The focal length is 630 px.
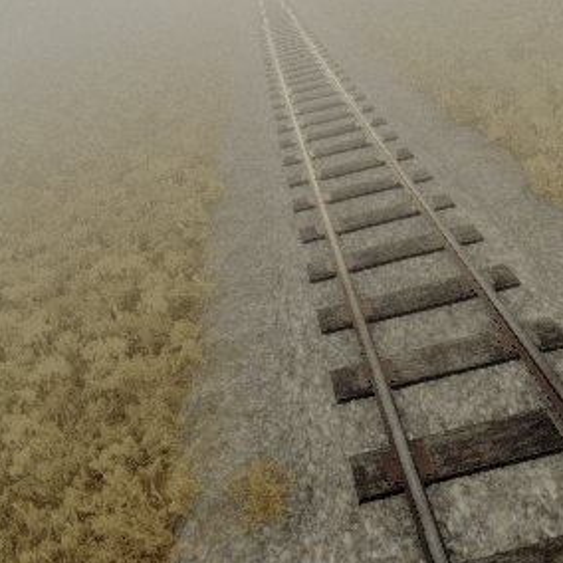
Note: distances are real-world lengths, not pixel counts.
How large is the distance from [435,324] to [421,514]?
2.71m

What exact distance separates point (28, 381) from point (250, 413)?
3.59 meters

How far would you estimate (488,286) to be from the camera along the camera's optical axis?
24.8 feet

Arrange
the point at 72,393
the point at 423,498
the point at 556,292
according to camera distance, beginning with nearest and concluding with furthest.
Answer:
the point at 423,498, the point at 556,292, the point at 72,393

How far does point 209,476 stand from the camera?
6817 mm

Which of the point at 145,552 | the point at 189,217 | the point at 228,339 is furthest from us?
the point at 189,217

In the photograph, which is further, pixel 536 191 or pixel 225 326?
pixel 536 191

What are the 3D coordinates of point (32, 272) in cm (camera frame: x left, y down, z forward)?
(485, -27, 1272)

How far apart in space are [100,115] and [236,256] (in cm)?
1437

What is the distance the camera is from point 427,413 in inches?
255

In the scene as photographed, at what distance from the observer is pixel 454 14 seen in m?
24.7

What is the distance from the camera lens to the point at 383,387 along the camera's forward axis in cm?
657

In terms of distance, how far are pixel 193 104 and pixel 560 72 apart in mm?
11894

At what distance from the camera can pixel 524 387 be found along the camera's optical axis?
644 cm

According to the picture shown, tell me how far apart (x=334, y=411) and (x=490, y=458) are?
1633 mm

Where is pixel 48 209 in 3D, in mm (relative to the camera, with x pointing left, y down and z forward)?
(5449, -1776, 14952)

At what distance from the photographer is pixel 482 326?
7.35 meters

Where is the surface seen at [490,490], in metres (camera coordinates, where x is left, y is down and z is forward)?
(-1.72, 1.65, 5.61)

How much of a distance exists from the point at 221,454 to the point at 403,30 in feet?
72.1

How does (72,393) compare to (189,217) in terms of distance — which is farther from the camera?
(189,217)

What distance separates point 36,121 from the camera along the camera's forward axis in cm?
2586

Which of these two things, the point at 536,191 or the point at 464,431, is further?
the point at 536,191
